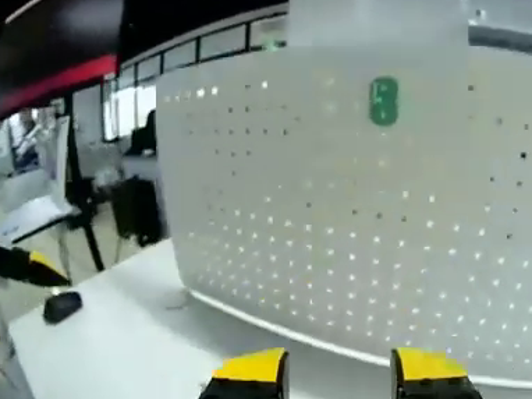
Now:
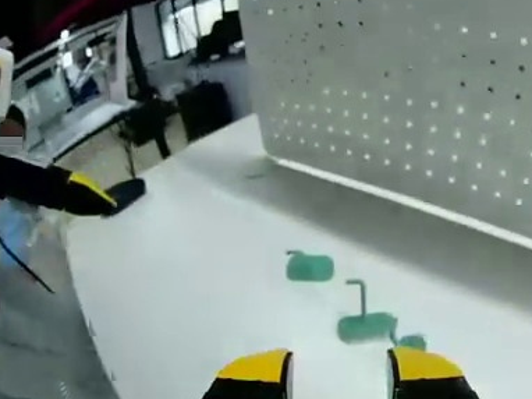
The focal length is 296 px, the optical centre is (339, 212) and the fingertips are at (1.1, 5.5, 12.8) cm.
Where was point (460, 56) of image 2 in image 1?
[349, 212]
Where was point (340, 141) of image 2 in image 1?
[252, 277]
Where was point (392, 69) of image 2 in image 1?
[291, 222]
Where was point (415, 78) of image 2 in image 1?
[312, 229]
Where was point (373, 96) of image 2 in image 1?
[278, 241]
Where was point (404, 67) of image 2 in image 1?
[302, 221]
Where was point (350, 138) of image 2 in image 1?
[260, 275]
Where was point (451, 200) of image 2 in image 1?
[352, 333]
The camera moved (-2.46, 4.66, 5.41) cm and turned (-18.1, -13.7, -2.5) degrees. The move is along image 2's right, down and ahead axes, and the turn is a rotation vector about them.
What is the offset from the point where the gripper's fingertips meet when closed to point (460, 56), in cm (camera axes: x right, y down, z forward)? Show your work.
In image 1: (349, 212)
Lens distortion: too large to triangulate
Depth by eye ≈ 21.7 cm
Right of the camera ≈ 10.5 cm
Down from the camera ≈ -13.6 cm
Offset = (right, down, depth) − fingertips = (10.5, -13.6, 21.7) − (1.1, 5.5, 12.8) = (9.4, -19.1, 8.9) cm
Is that point where the fingertips would close? no
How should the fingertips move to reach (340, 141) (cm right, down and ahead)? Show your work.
In image 1: (252, 277)
Lens distortion: too large to triangulate
Depth by eye ≈ 35.6 cm
Right of the camera ≈ 0.1 cm
Down from the camera ≈ -8.7 cm
Offset = (right, down, depth) − fingertips = (0.1, -8.7, 35.6) − (1.1, 5.5, 12.8) = (-1.0, -14.2, 22.8) cm
Is that point where the fingertips would close? no
